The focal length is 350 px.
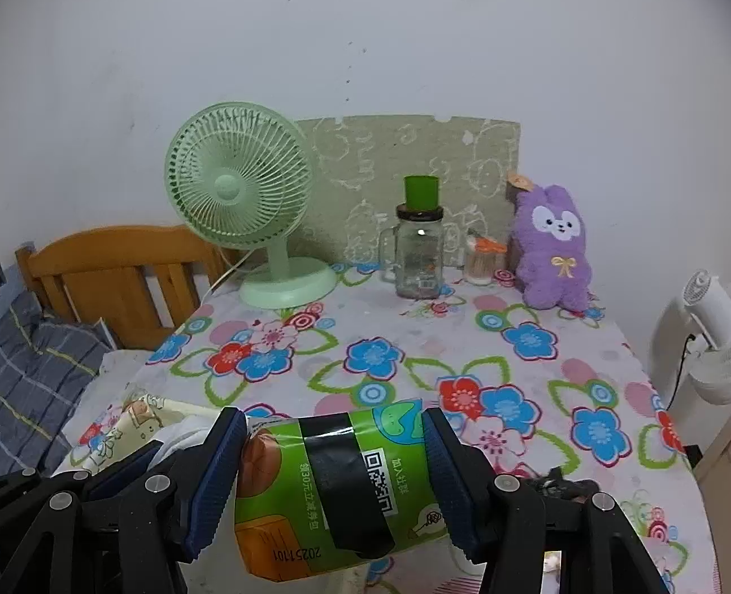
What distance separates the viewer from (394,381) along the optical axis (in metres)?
0.381

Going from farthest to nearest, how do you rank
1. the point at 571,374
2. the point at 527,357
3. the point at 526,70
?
1. the point at 526,70
2. the point at 527,357
3. the point at 571,374

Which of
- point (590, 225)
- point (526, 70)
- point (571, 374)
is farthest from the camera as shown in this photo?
point (590, 225)

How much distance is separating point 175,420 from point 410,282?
0.384 meters

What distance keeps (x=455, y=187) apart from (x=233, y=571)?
62.4 centimetres

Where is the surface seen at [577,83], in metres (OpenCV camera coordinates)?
(0.385, -0.386, 0.449)

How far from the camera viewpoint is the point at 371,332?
468 millimetres

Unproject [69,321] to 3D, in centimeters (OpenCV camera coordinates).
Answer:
(-92.0, 5.5, 79.5)

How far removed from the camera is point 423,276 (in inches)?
20.32

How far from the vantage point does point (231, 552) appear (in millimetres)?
198

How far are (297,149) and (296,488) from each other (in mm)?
403

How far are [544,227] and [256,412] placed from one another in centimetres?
49.3

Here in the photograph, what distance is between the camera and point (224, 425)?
95 mm

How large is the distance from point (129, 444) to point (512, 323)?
0.483 metres

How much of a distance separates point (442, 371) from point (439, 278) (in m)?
0.179

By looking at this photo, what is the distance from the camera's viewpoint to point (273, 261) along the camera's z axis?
22.39 inches

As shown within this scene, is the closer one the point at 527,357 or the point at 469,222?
the point at 527,357

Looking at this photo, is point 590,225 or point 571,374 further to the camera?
point 590,225

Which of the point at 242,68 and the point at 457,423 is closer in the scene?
the point at 457,423

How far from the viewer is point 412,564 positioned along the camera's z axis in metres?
0.198

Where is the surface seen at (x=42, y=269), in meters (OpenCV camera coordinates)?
(-1.061, -0.125, 0.782)

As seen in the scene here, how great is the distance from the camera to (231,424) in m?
0.097

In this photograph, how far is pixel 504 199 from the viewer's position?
582mm
